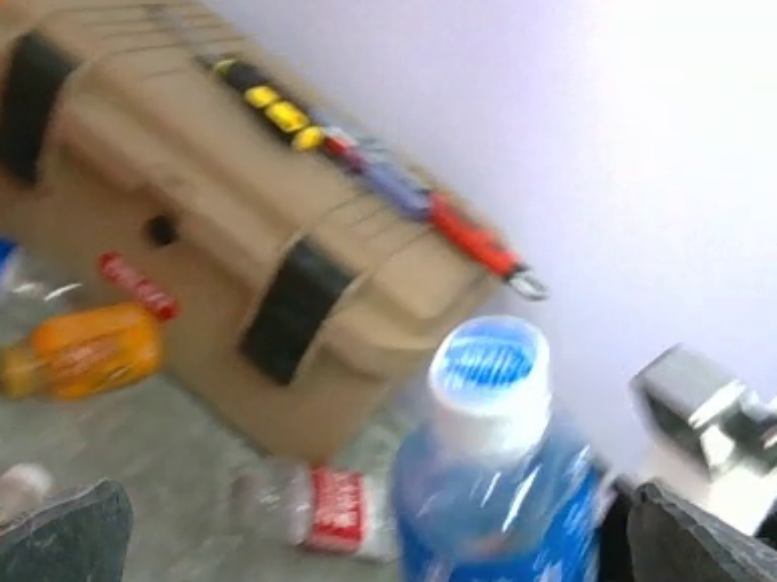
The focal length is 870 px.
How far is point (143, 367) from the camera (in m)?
0.679
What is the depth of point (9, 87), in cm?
64.4
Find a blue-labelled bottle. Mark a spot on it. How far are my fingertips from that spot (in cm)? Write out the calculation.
Where the fingertips would meet: pixel (374, 498), depth ≈ 14.9 cm
Blue-labelled bottle: pixel (492, 482), depth ≈ 23.5 cm
Ahead = object depth - fingertip depth = 23.5 - 14.9 = 8.6 cm
Right of the fingertips ≈ 2.8 cm
Down from the fingertips ≈ 0.6 cm
Total distance = √(ahead² + right² + down²) = √(8.6² + 2.8² + 0.6²) = 9.1 cm
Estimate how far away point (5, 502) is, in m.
0.538
